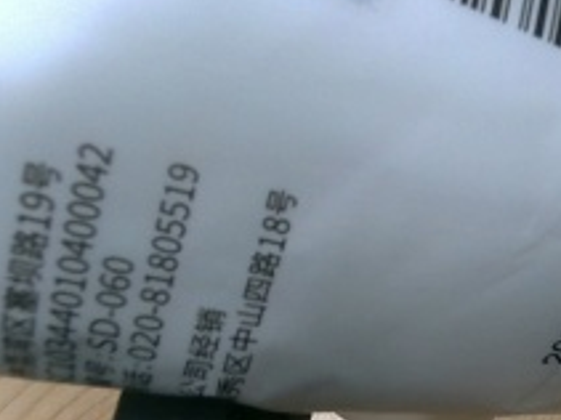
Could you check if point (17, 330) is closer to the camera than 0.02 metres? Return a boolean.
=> False
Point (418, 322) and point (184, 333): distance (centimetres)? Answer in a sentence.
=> Measured in 3D, the distance from point (418, 322) to point (184, 333) is 2.4 centimetres.
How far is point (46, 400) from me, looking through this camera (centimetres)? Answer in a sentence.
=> From the lens, point (46, 400) is about 17.6 centimetres away.
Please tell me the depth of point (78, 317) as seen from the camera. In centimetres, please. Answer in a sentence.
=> Along the camera's viewing axis, point (78, 317) is 5.9 centimetres out.
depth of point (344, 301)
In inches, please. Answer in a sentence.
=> The distance from the camera to point (344, 301) is 2.3 inches.
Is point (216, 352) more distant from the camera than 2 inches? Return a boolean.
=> True
